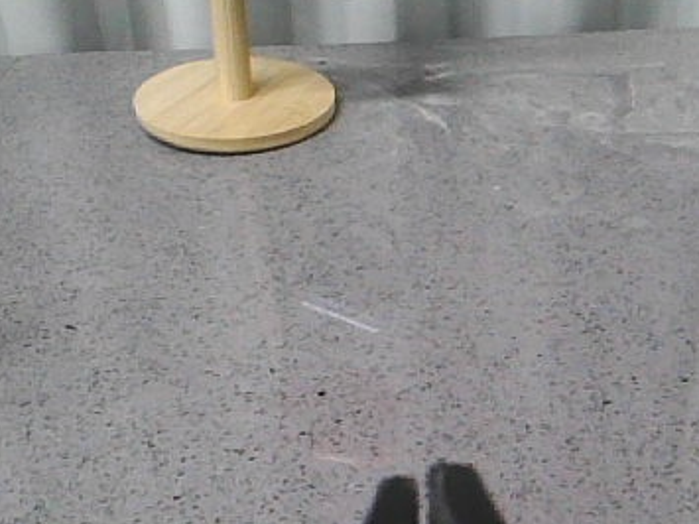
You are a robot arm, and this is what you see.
The camera sees the surface at (x=444, y=176) at a depth of 55.1 cm.
The estimated depth of the surface at (x=44, y=77) from the camera is 70.9 cm.
The image puts the surface at (x=660, y=4) at a depth of 75.3 cm.
